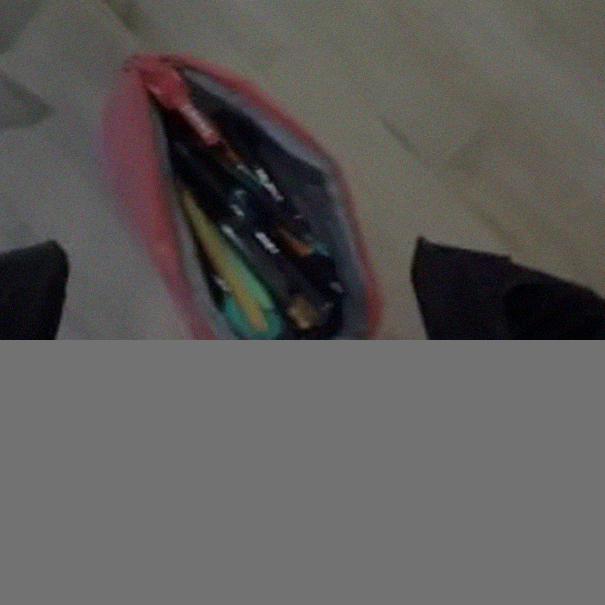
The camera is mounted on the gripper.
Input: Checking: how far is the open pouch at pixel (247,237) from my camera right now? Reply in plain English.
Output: The camera sees the open pouch at pixel (247,237) at a depth of 46 cm.
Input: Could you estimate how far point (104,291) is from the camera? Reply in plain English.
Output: By my estimate, point (104,291) is 48 cm from the camera.
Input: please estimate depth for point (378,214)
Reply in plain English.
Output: Point (378,214) sits 51 cm from the camera.
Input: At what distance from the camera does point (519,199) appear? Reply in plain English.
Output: The picture puts point (519,199) at a depth of 51 cm.
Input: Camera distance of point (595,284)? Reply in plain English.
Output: Relative to the camera, point (595,284) sits at a depth of 50 cm.
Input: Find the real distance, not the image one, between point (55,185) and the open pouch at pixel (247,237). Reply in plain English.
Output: From point (55,185) to the open pouch at pixel (247,237) it is 14 cm.
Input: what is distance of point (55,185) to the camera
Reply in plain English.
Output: The picture puts point (55,185) at a depth of 50 cm.
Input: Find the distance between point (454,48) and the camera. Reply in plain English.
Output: In this image, the depth of point (454,48) is roughly 54 cm.
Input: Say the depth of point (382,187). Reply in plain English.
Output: Relative to the camera, point (382,187) sits at a depth of 51 cm.
